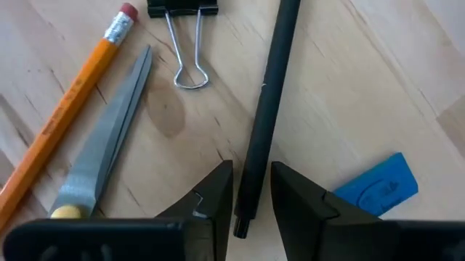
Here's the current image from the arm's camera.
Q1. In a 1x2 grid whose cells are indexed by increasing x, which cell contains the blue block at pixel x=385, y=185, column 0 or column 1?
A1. Column 1.

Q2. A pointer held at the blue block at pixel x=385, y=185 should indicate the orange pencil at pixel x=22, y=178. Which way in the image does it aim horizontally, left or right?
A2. Left.

